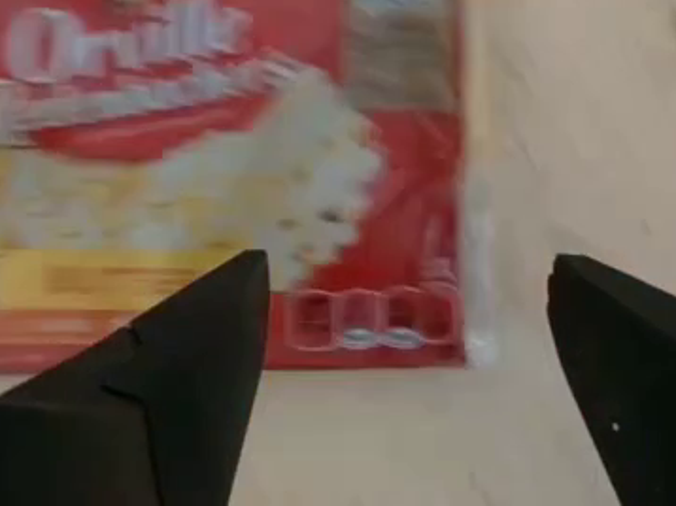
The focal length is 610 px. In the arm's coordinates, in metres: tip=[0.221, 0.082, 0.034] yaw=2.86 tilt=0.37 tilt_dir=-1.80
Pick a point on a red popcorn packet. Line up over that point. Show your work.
Red popcorn packet: at (118, 150)
Spot straight below the gripper: (398, 256)
Gap right in the image ≈ -0.061 m
Gap up in the image ≈ 0.023 m
Image right, in the arm's axes = (cos(yaw), sin(yaw)) = (cos(2.86), sin(2.86)) = (-0.961, 0.278)
Image up, in the arm's axes = (-sin(yaw), cos(yaw)) = (-0.278, -0.961)
Move = gap right * image right + gap up * image up = -0.061 * (-0.961, 0.278) + 0.023 * (-0.278, -0.961) = (0.052, -0.039) m
Target = tip + move = (0.221, 0.082) + (0.052, -0.039) = (0.273, 0.043) m
Length of the move = sqrt(0.052^2 + (-0.039)^2) = 0.065 m
Lined up before moving (within 0.02 m)? 0.065 >= 0.02, so no
